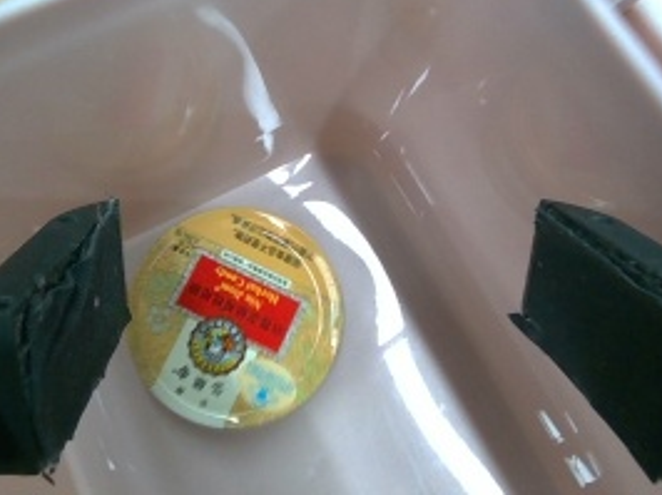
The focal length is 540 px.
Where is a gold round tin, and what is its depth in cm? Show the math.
Pixel: (235, 317)
Edges: (236, 210), (236, 426)
Span in pixels = 426 - 210 = 216 px
True span ≈ 6.7 cm
Distance from the camera = focal length · true span / span in pixels = 540 · 6.7 / 216 = 16.8 cm
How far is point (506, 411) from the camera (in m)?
0.18
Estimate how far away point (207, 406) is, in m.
0.16
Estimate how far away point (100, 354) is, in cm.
8.4
